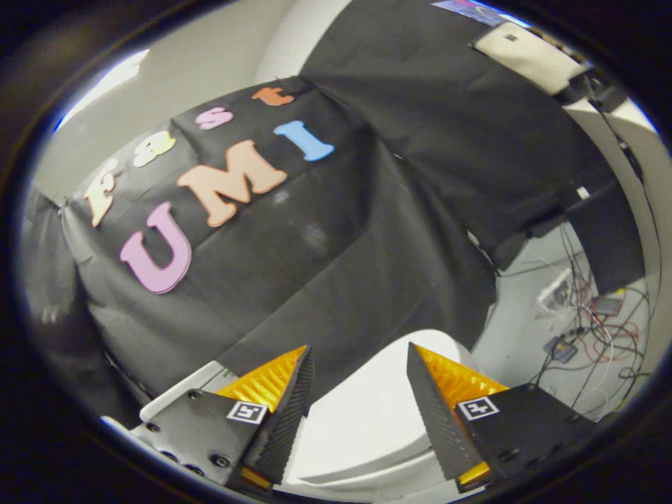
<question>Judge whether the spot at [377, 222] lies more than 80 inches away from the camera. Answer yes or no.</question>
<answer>no</answer>
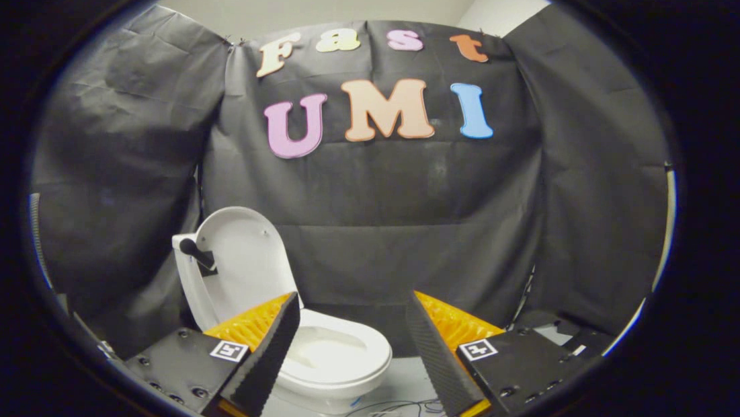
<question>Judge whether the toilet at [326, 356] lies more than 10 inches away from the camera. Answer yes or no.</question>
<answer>yes</answer>
